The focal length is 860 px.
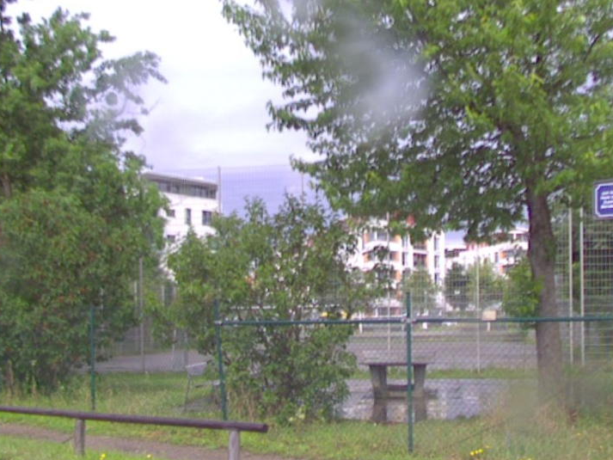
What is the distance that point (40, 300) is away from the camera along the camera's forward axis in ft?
55.3

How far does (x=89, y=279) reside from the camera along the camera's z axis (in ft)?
52.4

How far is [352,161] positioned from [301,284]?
202 centimetres

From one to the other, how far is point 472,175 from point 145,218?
36.5ft

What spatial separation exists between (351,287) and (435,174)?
6.40ft

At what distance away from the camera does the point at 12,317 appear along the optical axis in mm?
16015

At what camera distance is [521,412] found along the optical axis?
454 inches

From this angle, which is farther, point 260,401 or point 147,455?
point 260,401

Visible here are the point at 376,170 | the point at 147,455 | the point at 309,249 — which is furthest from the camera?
the point at 309,249

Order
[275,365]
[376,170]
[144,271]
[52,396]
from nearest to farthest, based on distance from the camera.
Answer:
1. [275,365]
2. [376,170]
3. [52,396]
4. [144,271]

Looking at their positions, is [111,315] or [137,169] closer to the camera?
[111,315]

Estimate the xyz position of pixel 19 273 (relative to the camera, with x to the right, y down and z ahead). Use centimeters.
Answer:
(-562, 84, 1681)

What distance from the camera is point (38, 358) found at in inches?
685

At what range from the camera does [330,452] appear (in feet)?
31.6

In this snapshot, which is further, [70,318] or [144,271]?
[144,271]

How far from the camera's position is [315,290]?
1237cm

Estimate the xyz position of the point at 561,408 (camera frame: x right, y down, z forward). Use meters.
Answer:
(3.44, 2.34, 11.37)

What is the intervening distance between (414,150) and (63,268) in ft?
23.2

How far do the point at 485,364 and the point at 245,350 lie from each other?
13247 millimetres

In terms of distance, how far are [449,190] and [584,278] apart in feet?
68.5

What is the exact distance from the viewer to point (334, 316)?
13.6 metres

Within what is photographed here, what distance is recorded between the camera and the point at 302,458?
970cm

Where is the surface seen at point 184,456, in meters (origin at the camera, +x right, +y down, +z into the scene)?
(-1.54, 2.75, 10.53)
